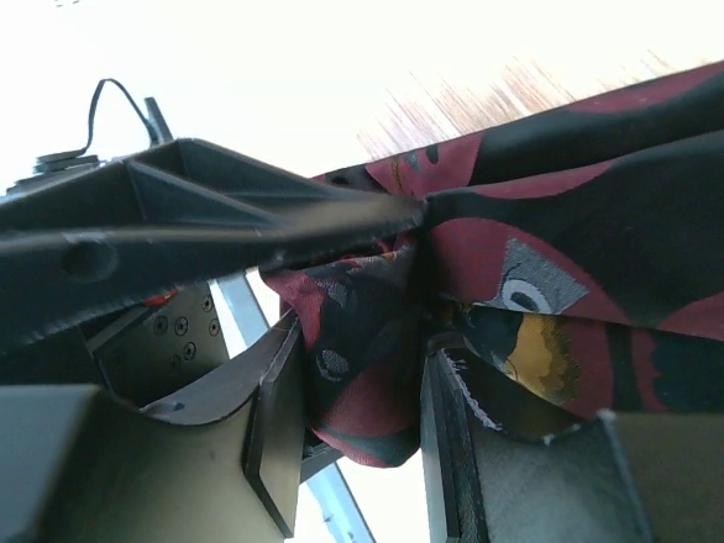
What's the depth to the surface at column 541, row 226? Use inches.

3.5 inches.

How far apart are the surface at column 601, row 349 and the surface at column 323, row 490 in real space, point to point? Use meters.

0.358 meters.

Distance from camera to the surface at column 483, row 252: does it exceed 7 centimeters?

Yes.

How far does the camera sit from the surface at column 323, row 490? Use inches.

15.7 inches.

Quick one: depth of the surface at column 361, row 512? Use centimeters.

33.0 centimeters.

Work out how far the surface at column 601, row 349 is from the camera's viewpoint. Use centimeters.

9.0 centimeters.

